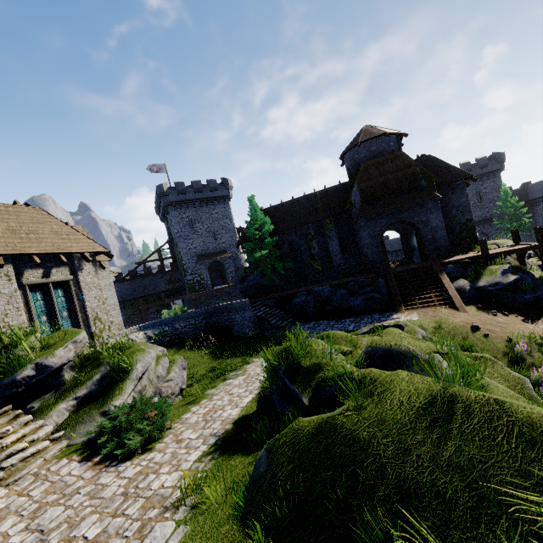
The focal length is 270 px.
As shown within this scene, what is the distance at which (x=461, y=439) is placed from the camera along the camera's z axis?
3469 millimetres

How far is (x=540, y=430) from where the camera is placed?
3.21 metres

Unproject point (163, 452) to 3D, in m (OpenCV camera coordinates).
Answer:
(-2.69, 4.50, 6.75)

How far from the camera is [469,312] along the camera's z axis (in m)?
14.7

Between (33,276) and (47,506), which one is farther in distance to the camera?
(33,276)

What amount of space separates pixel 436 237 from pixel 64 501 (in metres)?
24.2

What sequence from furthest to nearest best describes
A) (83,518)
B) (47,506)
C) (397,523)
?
1. (47,506)
2. (83,518)
3. (397,523)

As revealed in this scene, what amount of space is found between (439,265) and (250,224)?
15777 millimetres

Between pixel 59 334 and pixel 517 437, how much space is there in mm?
12959

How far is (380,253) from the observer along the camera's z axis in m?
22.3

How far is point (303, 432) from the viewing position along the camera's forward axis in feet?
15.2

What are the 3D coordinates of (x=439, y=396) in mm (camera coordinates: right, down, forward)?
(2525, 1876, 4070)

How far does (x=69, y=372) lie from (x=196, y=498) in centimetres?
694

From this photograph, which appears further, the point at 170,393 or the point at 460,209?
the point at 460,209

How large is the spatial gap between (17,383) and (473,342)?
17.4 m

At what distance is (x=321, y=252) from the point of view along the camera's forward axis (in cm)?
2714

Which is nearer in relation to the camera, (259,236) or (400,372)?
(400,372)

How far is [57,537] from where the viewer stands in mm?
4695

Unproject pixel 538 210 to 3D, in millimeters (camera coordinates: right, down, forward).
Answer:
(46223, -10509, 47031)

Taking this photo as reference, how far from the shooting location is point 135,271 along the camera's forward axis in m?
40.9

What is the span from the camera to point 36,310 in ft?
44.0

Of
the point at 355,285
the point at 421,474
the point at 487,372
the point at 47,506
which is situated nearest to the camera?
the point at 421,474

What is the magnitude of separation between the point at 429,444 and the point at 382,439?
0.60 metres
